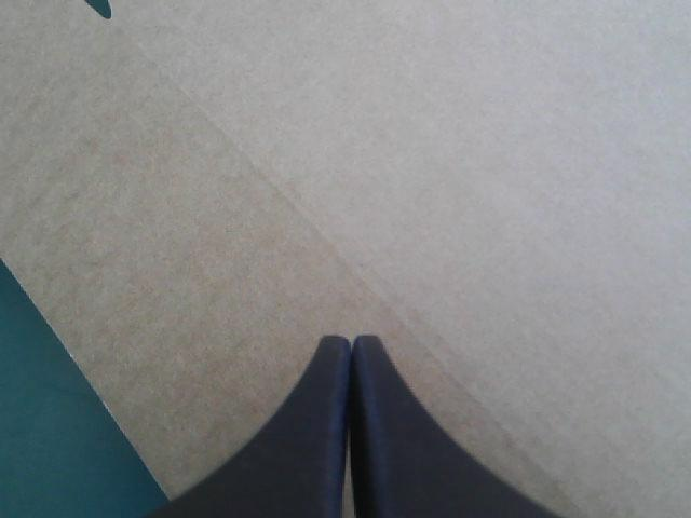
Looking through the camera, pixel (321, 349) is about 10.9 cm away.
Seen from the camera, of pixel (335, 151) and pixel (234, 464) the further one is pixel (335, 151).
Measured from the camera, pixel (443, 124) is 21.2 cm away.
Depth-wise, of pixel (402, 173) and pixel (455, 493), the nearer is pixel (455, 493).
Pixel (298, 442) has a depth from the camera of 7.6 cm.
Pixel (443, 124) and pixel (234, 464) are 16.8 cm apart.
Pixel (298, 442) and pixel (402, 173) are 14.3 cm apart.
